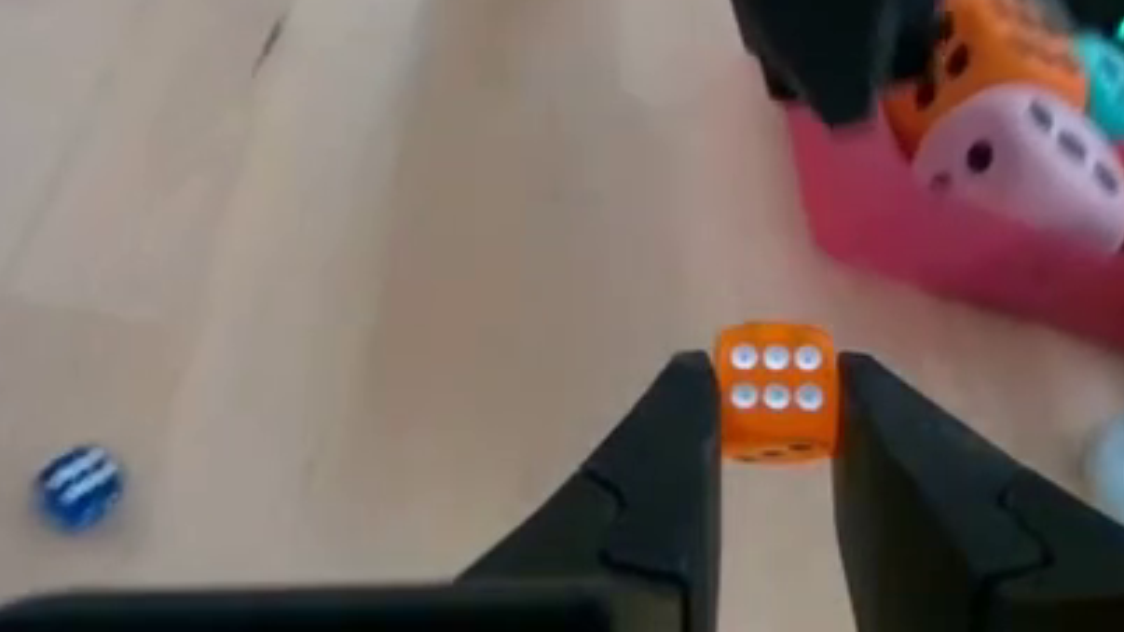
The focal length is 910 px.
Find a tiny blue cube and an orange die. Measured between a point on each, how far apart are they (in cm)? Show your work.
Tiny blue cube: pixel (79, 482), depth ≈ 20.6 cm
Orange die: pixel (775, 356), depth ≈ 10.2 cm
Gap in the image plane ≈ 15.5 cm
Depth gap = 20.6 - 10.2 = 10.4 cm
Distance = √(gap in the image plane² + depth gap²) = √(15.5² + 10.4²) = 18.7 cm
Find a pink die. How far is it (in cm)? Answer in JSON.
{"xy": [1013, 152], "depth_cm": 41.8}
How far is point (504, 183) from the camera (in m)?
0.343
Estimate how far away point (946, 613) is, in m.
0.068
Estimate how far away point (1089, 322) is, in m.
0.472
